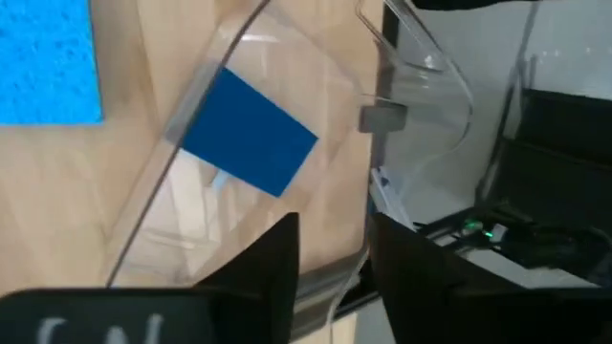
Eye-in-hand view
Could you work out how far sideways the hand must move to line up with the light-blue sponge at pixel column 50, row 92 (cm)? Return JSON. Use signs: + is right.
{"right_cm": -15.1}
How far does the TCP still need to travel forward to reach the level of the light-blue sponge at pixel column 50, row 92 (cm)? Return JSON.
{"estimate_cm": 7.5}
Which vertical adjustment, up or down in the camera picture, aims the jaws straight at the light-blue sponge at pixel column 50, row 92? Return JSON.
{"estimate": "up"}
